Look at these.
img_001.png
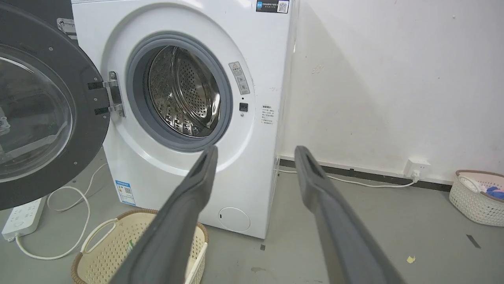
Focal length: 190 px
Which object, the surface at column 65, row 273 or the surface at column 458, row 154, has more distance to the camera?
the surface at column 458, row 154
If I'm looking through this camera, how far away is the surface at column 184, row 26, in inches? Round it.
18 inches
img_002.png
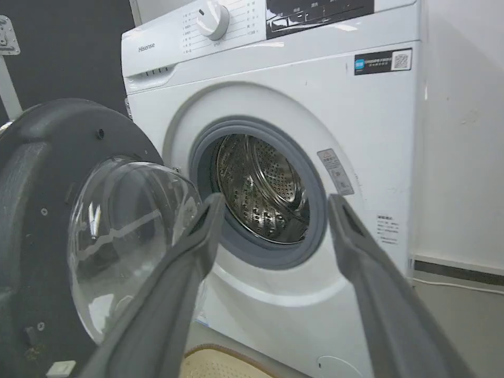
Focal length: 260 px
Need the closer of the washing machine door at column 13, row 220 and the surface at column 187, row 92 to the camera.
the washing machine door at column 13, row 220
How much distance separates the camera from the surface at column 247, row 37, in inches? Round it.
15 inches
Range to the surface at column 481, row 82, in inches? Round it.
24 inches
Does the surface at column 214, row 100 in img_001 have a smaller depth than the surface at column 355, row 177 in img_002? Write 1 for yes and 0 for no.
0
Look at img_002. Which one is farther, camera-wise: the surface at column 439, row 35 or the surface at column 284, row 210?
the surface at column 284, row 210
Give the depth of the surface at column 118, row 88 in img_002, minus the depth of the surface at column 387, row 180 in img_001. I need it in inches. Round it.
7 inches
